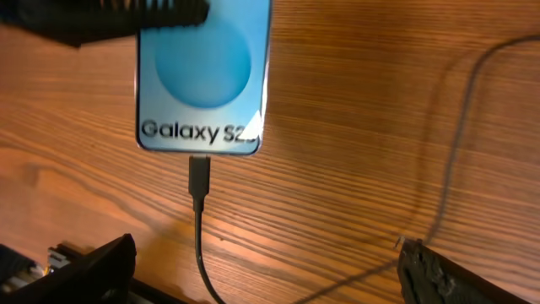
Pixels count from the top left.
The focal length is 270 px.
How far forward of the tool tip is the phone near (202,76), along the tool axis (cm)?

approx. 7.8 centimetres

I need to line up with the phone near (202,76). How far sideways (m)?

0.035 metres to the left

